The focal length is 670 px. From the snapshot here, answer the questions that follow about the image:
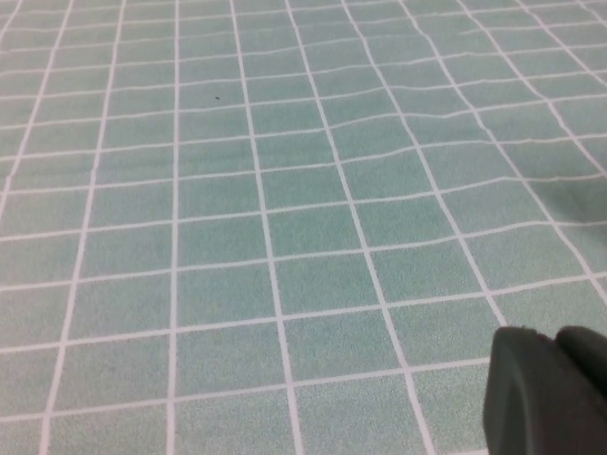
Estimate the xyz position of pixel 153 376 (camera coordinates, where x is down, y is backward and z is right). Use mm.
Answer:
(62, -280, -63)

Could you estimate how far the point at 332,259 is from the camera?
1.098ft

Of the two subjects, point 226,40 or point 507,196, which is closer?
point 507,196

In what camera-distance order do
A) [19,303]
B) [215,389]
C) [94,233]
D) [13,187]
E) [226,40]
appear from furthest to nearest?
[226,40] > [13,187] > [94,233] > [19,303] > [215,389]

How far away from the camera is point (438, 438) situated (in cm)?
25.4

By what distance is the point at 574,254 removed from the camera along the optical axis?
0.331 m

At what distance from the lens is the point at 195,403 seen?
269 mm

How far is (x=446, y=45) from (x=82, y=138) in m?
0.274

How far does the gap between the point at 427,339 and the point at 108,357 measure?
13.7 centimetres

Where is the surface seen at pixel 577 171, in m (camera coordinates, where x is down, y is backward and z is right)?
(-0.031, -0.384, 0.152)

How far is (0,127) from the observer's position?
44.2cm

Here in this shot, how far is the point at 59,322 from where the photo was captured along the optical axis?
304mm

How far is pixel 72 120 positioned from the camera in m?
0.448

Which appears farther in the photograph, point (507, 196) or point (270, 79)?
point (270, 79)

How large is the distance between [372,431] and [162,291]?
0.399 feet

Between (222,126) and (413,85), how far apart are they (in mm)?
136

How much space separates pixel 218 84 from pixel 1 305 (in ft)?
0.764

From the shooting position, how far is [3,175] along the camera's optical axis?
15.69 inches

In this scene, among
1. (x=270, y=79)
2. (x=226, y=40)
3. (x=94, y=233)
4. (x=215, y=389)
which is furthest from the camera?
(x=226, y=40)

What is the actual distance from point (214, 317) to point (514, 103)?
10.10 inches

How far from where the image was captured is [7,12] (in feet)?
1.954

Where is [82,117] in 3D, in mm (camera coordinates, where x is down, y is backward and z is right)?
(-73, -450, -147)

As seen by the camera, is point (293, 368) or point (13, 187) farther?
point (13, 187)
